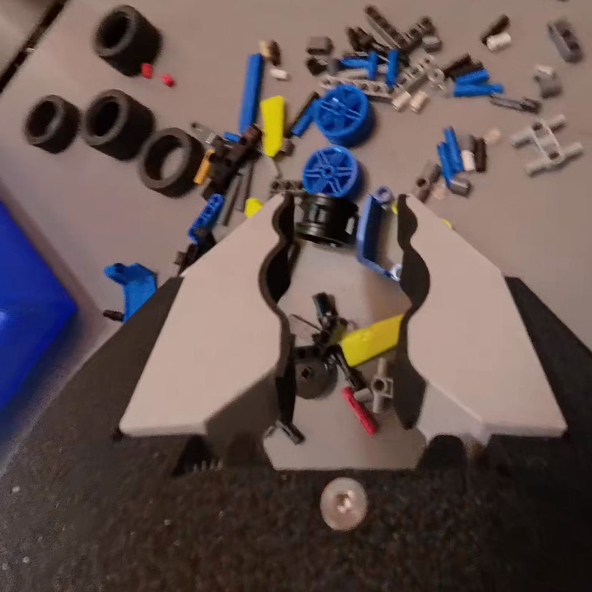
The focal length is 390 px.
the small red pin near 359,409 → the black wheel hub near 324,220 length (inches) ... 3.5
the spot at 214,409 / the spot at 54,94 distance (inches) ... 13.1
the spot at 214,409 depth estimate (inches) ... 2.8
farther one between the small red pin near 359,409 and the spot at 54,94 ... spot at 54,94
